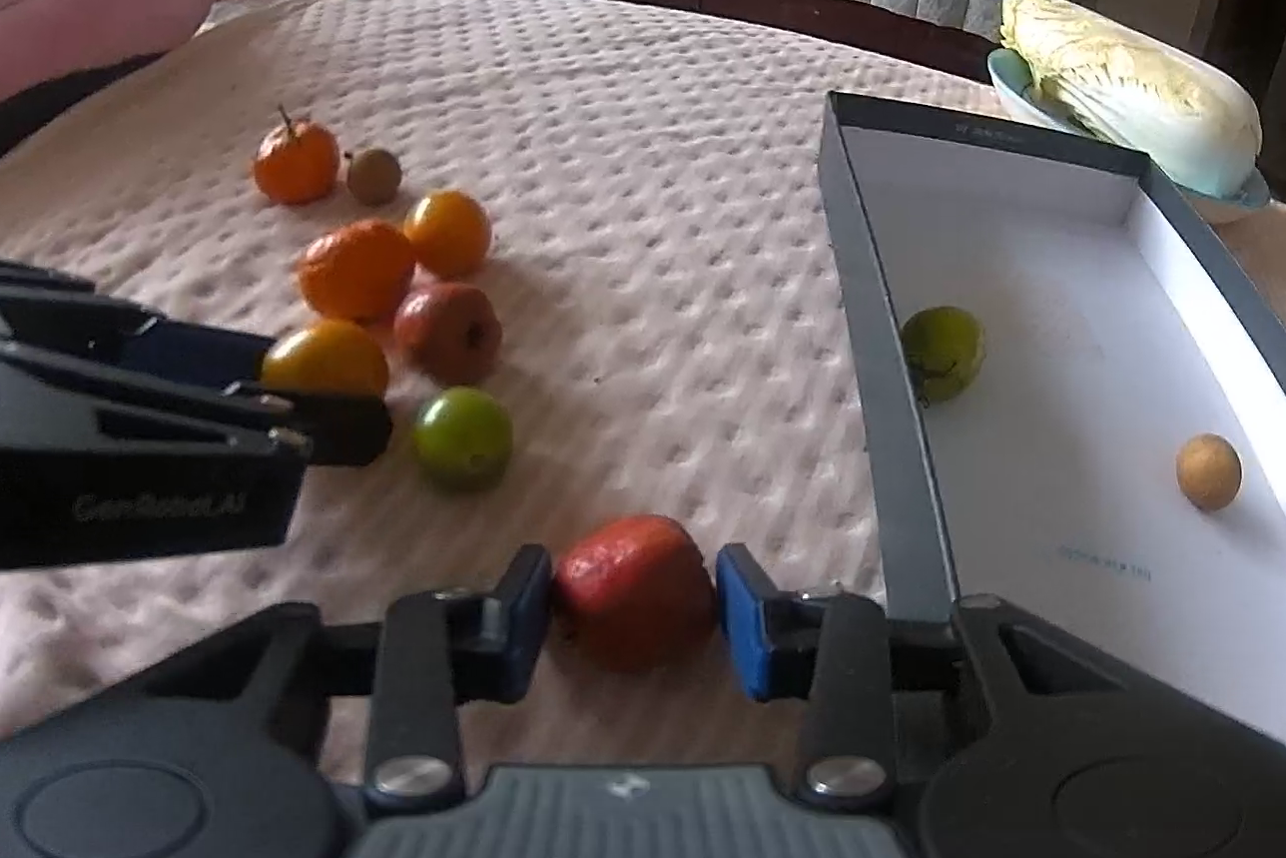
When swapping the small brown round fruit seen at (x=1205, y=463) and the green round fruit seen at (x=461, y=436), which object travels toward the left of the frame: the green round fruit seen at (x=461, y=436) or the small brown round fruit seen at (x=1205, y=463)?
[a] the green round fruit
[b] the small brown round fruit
[b]
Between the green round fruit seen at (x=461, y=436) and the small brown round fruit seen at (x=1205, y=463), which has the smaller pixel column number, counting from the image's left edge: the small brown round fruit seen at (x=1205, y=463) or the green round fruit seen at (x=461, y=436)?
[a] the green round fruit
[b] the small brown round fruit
[a]
